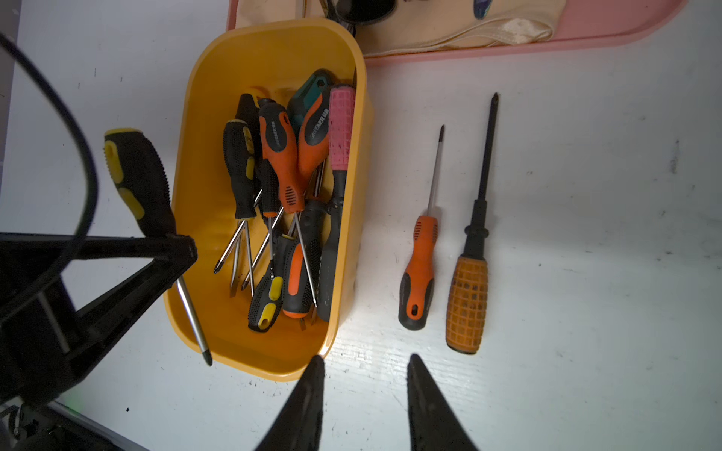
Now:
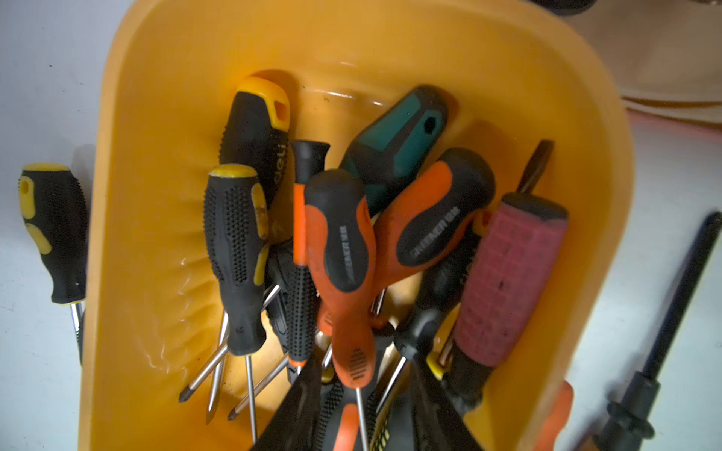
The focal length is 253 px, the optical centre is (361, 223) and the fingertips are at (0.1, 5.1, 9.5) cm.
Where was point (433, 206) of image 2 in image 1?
[317, 110]
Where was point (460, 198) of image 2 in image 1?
[327, 103]
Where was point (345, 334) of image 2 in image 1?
[282, 179]
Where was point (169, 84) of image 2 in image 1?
[211, 91]
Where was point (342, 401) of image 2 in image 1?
[295, 245]
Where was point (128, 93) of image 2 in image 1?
[194, 98]
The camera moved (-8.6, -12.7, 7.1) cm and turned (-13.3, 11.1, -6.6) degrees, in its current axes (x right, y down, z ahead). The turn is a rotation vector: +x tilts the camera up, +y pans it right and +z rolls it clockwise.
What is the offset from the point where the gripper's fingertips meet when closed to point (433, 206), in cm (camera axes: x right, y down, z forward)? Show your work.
Match in image 1: (317, 110)
Lens distortion: small
Without the rotation = (317, 110) rotated by (13.3, -11.1, 6.6) degrees = (273, 12)
Parallax in y = 12 - 206 = -194 px
Pixels from centre = 12 - 223 = -211 px
Depth = (focal length * move down - pixels from centre * move ahead) / parallax = (253 * (-12.7) - (-211) * 7.1) / (-194) = (-3213.1 - (-1498.1)) / (-194) = -1715 / (-194) = 8.8 cm
Right of the camera = (x - centre x) * depth / focal length = (433 - 361) * 8.8 / 253 = 2.5 cm
Down from the camera = (y - centre y) * depth / focal length = (206 - 223) * 8.8 / 253 = -0.6 cm
From the fingertips = (right, down, depth) - fingertips = (2.5, -0.6, 8.8) - (0.1, 5.1, 9.5) = (2.4, -5.7, -0.7) cm
Between the fingers? no
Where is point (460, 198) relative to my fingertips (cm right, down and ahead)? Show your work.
Match in image 1: (327, 103)
Lens distortion: small, but non-square pixels can throw off triangulation
Depth ~ 9.5 cm
Right of the camera = (x - centre x) * depth / focal length = (460 - 361) * 9.5 / 253 = 3.7 cm
Down from the camera = (y - centre y) * depth / focal length = (198 - 223) * 9.5 / 253 = -0.9 cm
From the fingertips = (right, down, depth) - fingertips = (3.7, -0.9, 9.5) - (0.1, 5.1, 9.5) = (3.6, -6.0, 0.0) cm
Between the fingers? no
